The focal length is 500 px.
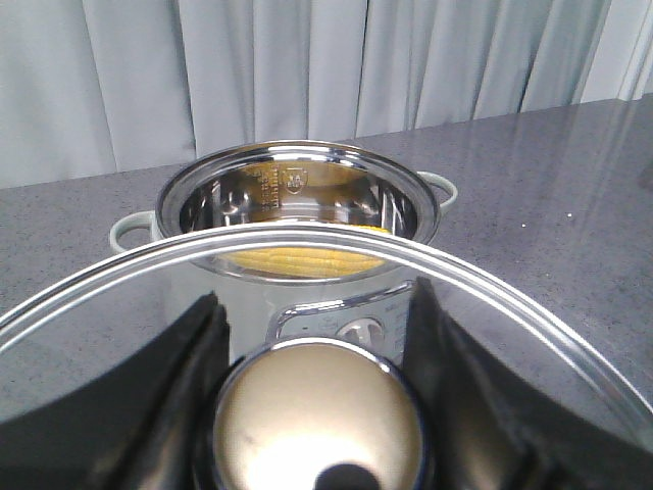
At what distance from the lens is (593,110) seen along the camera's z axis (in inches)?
41.86

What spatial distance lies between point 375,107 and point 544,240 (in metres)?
0.39

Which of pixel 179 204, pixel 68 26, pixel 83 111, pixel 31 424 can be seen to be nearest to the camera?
pixel 31 424

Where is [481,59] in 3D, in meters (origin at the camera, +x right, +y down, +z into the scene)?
(0.283, -0.300, 0.928)

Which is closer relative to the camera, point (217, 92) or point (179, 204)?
point (179, 204)

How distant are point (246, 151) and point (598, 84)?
3.009 feet

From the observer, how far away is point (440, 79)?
90.9 cm

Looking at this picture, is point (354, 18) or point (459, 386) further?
point (354, 18)

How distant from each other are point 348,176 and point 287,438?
43.3 cm

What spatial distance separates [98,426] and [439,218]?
0.35 metres

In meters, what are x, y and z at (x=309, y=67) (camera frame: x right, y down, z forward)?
(-0.028, -0.246, 0.797)

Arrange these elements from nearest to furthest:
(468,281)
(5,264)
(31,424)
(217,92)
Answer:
(31,424), (468,281), (5,264), (217,92)

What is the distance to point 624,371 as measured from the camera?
448 millimetres

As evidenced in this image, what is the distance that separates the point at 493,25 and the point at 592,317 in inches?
23.25

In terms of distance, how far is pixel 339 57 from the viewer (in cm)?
79.9

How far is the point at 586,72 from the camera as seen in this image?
106.6 centimetres

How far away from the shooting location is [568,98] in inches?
42.87

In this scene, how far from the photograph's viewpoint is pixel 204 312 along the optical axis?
105mm

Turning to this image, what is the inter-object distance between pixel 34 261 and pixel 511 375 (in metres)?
0.59

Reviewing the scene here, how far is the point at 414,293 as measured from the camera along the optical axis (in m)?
0.13

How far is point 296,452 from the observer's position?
0.284ft

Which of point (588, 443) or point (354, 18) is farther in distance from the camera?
point (354, 18)

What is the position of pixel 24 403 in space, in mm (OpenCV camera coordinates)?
(-234, 141, 391)
